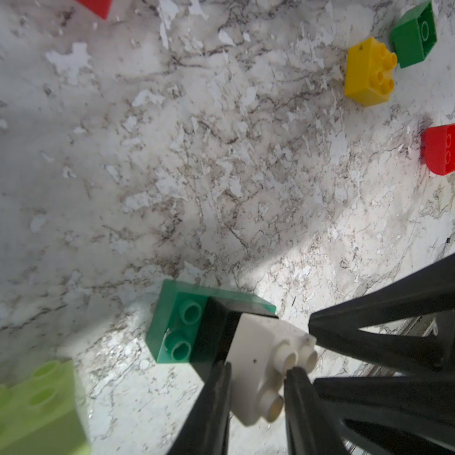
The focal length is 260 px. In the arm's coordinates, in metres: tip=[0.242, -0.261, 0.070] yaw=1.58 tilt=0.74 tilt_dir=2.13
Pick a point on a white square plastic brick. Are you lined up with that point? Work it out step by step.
White square plastic brick: pixel (258, 339)
Going straight down, the gripper lands at: (255, 376)
Gap right in the picture ≈ 0.000 m
Gap up in the picture ≈ 0.013 m
Picture right, in the arm's axes = (cos(yaw), sin(yaw)) = (cos(1.58), sin(1.58)) = (-0.009, 1.000)
Picture up, in the arm's axes = (-sin(yaw), cos(yaw)) = (-1.000, -0.009)
Move = gap right × picture right + gap up × picture up = 0.000 × (-0.009, 1.000) + 0.013 × (-1.000, -0.009) = (-0.013, 0.000) m
Target = tip + move = (0.242, -0.261) + (-0.013, 0.000) = (0.229, -0.261) m
Distance to move = √((-0.013)² + 0.000²) = 0.013 m
Lined up (within 0.02 m)? 0.013 < 0.02, so yes
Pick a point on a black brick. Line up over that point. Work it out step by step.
Black brick: pixel (215, 323)
Going straight down, the gripper lands at: (255, 376)
Gap right in the picture ≈ -0.003 m
Gap up in the picture ≈ 0.010 m
Picture right, in the arm's axes = (cos(yaw), sin(yaw)) = (cos(1.58), sin(1.58)) = (-0.009, 1.000)
Picture up, in the arm's axes = (-sin(yaw), cos(yaw)) = (-1.000, -0.009)
Move = gap right × picture right + gap up × picture up = -0.003 × (-0.009, 1.000) + 0.010 × (-1.000, -0.009) = (-0.010, -0.003) m
Target = tip + move = (0.242, -0.261) + (-0.010, -0.003) = (0.232, -0.264) m
Distance to move = √((-0.010)² + (-0.003)²) = 0.010 m
Lined up before the move (within 0.02 m)? 0.010 < 0.02, so yes
